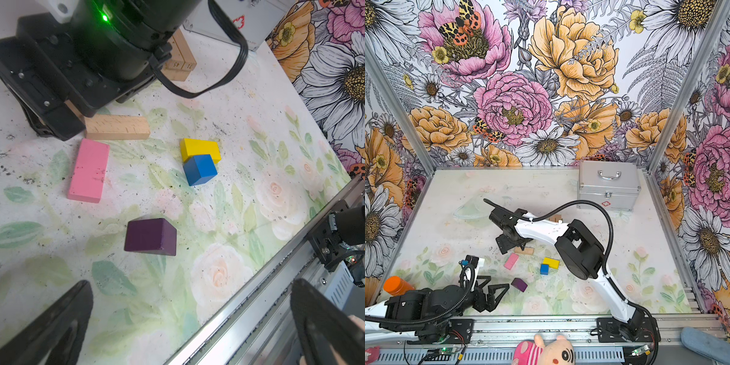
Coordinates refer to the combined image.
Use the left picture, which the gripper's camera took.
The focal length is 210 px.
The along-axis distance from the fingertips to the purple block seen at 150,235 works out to 3.9 inches.
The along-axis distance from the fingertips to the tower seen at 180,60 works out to 11.5 inches.
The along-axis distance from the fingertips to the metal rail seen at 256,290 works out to 4.6 inches.
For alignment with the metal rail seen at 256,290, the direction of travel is right.
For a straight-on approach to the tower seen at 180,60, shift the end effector 0.6 inches to the left and 3.7 inches up.
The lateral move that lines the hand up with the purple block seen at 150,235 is 1.6 inches to the left.
